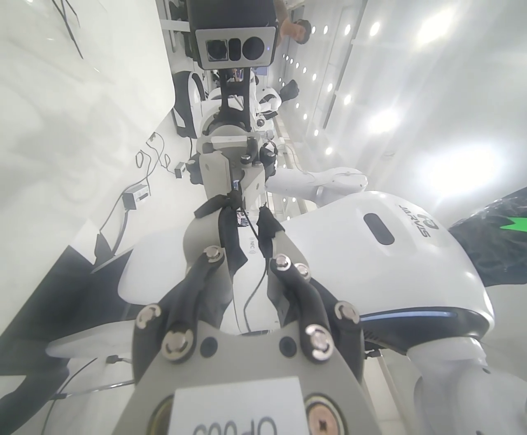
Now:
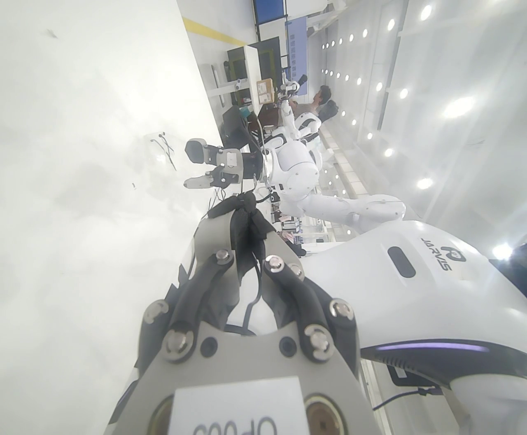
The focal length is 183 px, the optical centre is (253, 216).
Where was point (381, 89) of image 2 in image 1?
[331, 90]
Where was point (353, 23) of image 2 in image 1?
[317, 15]
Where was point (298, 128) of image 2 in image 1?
[259, 101]
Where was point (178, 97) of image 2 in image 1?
out of view
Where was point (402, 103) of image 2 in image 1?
[344, 108]
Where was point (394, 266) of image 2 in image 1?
[371, 234]
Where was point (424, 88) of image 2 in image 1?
[363, 99]
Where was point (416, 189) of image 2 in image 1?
hidden
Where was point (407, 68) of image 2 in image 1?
[353, 77]
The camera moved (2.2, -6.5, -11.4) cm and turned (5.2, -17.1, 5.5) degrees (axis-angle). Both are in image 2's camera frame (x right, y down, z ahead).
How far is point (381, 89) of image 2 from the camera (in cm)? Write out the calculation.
Match in image 1: (331, 90)
Lens distortion: small
Corrected for the turn = (331, 90) rotated by (-5.2, 17.1, -5.5) degrees = (385, 83)
Shift in y = 83 - 89 = -6 px, too small to triangulate
Estimated depth: about 464.3 cm
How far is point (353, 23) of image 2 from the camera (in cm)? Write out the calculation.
Match in image 1: (317, 15)
Lens distortion: small
Corrected for the turn = (317, 15) rotated by (-5.2, 17.1, -5.5) degrees = (356, 16)
Shift in y = 16 - 23 = -7 px, too small to triangulate
Estimated depth: about 504.0 cm
